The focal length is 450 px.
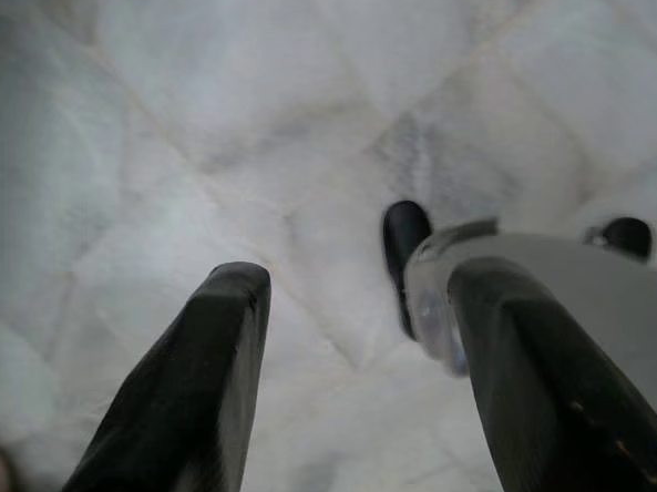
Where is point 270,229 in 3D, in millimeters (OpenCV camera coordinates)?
(-88, -25, 678)

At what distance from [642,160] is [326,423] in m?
0.591

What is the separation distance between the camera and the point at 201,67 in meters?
0.659

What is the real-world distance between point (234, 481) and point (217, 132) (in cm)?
65.0

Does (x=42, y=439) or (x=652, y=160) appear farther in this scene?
(x=42, y=439)

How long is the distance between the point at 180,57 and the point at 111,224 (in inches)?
11.00

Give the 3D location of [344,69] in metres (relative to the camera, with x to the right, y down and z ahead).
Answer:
(0.021, -0.246, 0.626)

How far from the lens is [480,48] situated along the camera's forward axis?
604mm

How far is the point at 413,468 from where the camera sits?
70.0 centimetres

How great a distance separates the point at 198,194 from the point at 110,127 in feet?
0.566

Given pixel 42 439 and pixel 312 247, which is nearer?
pixel 312 247

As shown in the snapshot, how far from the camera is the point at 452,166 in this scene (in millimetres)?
629

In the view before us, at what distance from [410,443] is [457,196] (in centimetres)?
38.7

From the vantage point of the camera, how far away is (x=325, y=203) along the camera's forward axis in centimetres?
66.0

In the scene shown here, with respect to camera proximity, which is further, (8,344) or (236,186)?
(8,344)

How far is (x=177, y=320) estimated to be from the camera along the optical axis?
71mm

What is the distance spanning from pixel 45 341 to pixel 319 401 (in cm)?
48.8

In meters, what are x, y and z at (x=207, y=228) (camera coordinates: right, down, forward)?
(-0.186, -0.027, 0.691)

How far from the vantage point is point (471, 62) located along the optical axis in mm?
607

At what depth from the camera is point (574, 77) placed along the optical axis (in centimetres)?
59.5

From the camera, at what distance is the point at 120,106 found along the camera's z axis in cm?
68.4
